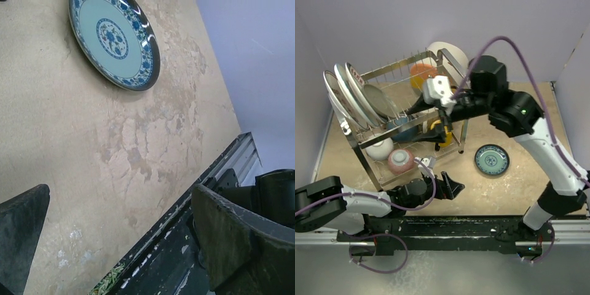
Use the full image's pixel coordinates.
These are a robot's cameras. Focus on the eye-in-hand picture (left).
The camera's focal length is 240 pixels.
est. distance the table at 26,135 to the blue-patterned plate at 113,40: 18 centimeters.
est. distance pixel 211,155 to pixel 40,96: 33 centimeters.
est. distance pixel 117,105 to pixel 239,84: 43 centimeters.
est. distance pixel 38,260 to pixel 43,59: 18 centimeters.
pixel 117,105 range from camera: 29 centimeters.
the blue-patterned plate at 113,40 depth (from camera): 30 centimeters.
